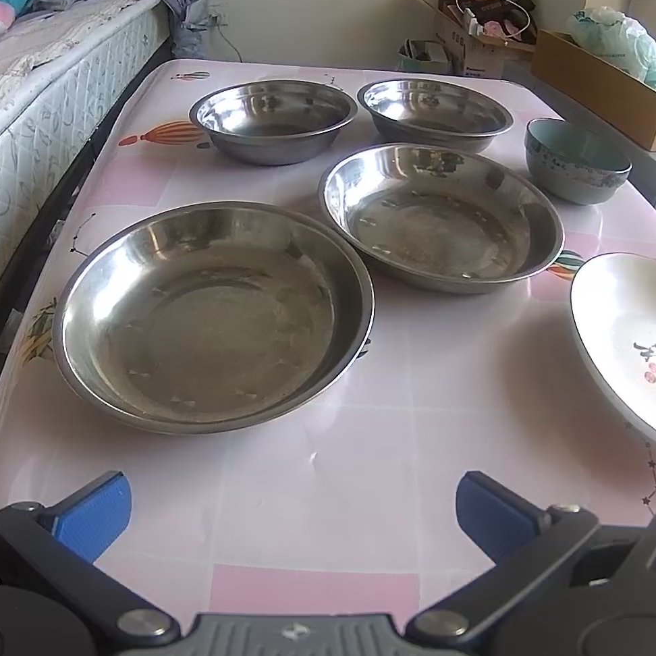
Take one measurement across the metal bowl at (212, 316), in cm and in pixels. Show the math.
True span ~ 19.6 cm
Edges: (53, 333), (373, 301)
Span in pixels = sqrt((373 - 53)**2 + (333 - 301)**2) = 322 px
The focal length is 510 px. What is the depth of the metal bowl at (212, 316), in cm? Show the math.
Distance = focal length * true span / span in pixels = 510 * 19.6 / 322 = 31.0 cm
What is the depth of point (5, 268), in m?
0.70
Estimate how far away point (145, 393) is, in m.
0.29
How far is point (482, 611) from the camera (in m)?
0.06
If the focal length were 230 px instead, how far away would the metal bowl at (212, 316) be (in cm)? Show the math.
Distance = focal length * true span / span in pixels = 230 * 19.6 / 322 = 14.0 cm
